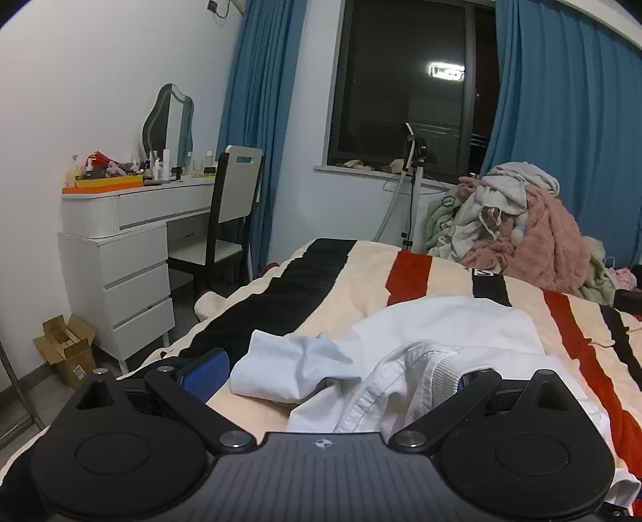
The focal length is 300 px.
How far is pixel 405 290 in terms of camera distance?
0.582 metres

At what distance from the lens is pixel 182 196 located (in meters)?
1.186

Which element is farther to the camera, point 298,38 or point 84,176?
point 298,38

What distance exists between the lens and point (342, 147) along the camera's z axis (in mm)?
1832

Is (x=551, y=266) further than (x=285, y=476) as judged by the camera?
Yes

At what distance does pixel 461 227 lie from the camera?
1.276 meters

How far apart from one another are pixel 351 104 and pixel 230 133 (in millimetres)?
831

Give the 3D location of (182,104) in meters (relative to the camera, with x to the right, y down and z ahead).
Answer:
(-0.812, -1.012, 1.355)

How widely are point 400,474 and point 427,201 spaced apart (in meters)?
1.745

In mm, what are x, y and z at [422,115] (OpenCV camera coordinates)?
(632, -1055, 1625)

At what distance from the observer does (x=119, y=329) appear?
97.7 cm

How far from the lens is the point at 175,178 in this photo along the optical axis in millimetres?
1443

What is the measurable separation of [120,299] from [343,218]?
1378mm

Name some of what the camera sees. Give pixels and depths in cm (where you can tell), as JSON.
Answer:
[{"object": "striped bed cover", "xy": [401, 273], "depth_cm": 64.7}, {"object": "cardboard box", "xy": [66, 353]}, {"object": "white dresser", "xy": [120, 249], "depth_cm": 92.2}, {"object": "white garment", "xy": [441, 333]}, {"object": "chair", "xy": [233, 209], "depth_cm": 133.2}]

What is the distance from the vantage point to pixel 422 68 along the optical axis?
59.20 inches

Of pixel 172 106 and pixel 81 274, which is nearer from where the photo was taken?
pixel 81 274

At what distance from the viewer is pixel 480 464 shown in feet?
0.157

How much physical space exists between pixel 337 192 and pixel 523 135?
124.3 centimetres
